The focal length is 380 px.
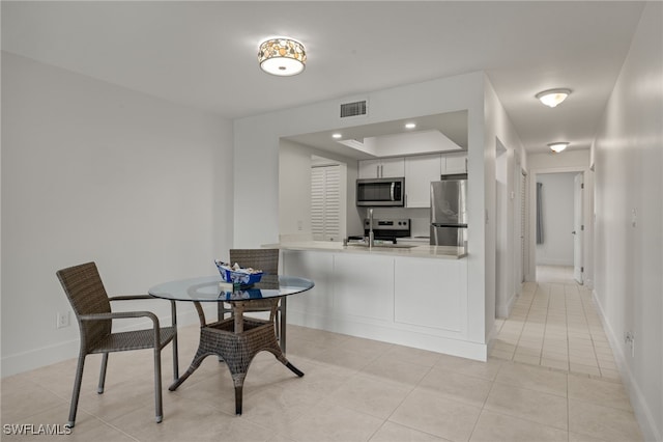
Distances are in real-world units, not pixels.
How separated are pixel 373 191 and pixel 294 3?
4040mm

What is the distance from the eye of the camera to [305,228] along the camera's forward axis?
4828mm

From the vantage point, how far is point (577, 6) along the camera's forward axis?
2186 millimetres

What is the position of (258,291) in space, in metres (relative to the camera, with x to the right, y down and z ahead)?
(-0.48, 0.46, 2.48)

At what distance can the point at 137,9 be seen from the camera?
2.24 meters

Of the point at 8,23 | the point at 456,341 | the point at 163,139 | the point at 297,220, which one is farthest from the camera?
the point at 297,220

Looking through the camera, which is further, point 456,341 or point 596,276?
point 596,276

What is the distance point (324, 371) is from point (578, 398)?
1.73m

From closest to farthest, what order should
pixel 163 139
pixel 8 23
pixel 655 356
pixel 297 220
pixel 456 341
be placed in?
1. pixel 655 356
2. pixel 8 23
3. pixel 456 341
4. pixel 163 139
5. pixel 297 220

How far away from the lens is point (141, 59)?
2.95 metres

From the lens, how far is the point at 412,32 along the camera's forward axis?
8.17ft

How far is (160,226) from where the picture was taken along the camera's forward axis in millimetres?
3914

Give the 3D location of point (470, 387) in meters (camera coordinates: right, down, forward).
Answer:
(0.97, 1.16, 2.65)

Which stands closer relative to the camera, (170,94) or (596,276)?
(170,94)

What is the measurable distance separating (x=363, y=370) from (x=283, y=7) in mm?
2563

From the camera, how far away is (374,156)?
19.5 feet

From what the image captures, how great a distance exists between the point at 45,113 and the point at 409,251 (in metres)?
3.30

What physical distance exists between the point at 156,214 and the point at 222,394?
2117 millimetres

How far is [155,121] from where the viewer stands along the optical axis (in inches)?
152

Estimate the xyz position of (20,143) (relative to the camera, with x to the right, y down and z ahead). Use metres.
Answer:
(-2.38, -0.59, 2.89)

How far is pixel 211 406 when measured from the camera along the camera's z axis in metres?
2.37

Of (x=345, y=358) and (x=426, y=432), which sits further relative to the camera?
(x=345, y=358)

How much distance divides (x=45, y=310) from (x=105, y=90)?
1957mm
